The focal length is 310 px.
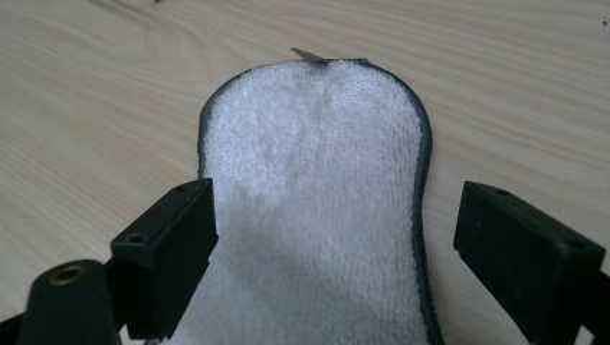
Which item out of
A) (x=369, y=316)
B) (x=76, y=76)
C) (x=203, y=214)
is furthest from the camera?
(x=76, y=76)

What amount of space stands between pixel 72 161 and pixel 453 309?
17.9 cm

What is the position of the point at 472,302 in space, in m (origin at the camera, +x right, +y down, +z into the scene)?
(0.060, 0.046, 0.110)

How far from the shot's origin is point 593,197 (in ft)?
0.397

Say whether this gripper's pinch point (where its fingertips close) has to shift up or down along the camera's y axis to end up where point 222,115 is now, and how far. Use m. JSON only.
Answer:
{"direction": "up", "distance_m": 0.034}

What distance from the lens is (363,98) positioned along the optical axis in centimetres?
14.6

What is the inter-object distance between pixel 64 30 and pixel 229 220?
0.171 metres

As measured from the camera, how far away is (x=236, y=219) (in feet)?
0.427

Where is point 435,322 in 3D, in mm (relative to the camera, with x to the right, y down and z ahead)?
(45, 51, 106)

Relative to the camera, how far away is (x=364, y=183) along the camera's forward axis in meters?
0.131

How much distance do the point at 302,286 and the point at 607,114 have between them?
0.150 m

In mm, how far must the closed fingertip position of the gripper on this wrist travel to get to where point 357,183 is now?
23

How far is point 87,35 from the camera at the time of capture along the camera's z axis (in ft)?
0.619

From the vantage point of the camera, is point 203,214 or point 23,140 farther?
point 23,140

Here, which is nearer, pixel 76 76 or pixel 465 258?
pixel 465 258

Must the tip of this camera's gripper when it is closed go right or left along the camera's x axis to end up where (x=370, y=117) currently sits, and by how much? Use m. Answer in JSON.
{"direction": "right", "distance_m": 0.021}

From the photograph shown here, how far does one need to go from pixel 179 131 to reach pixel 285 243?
78 millimetres

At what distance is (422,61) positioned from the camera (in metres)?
0.156

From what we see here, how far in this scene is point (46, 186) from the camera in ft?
0.481

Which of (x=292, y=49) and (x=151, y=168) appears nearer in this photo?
(x=151, y=168)

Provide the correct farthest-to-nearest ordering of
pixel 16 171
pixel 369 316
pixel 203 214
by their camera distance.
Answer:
pixel 16 171
pixel 369 316
pixel 203 214

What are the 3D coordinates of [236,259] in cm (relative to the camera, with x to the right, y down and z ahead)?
(-2.7, 3.4, 12.2)

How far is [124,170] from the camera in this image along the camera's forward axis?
0.146 m

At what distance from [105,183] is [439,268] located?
5.84 inches

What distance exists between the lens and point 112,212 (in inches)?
5.43

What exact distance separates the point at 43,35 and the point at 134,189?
0.135 metres

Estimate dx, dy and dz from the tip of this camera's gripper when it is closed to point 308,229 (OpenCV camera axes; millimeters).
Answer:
(-7, 16, 11)
